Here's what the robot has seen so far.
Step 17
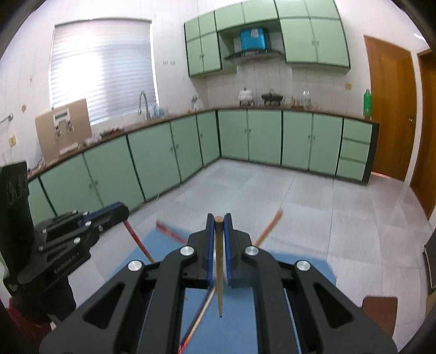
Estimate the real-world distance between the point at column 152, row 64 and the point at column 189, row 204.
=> approx. 1.91 meters
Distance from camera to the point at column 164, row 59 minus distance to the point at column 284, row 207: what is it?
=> approx. 0.48 meters
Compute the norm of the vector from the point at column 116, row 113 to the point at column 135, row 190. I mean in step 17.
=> approx. 0.98 meters
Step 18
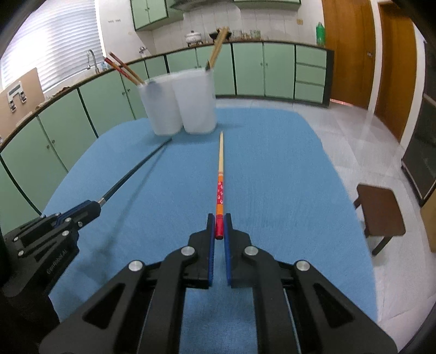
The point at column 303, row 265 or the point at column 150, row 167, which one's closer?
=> the point at column 303, row 265
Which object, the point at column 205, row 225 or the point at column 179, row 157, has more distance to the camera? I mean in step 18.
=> the point at column 179, row 157
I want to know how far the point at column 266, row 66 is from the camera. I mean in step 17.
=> approx. 2.01 meters
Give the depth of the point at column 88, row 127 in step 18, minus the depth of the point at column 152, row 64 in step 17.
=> -0.68 meters
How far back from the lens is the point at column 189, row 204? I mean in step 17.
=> approx. 1.60 meters
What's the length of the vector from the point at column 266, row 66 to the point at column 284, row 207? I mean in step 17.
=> approx. 2.02 meters
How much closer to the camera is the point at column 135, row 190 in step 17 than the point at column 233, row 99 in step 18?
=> 0.51 meters
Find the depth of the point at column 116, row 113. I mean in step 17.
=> approx. 1.61 meters
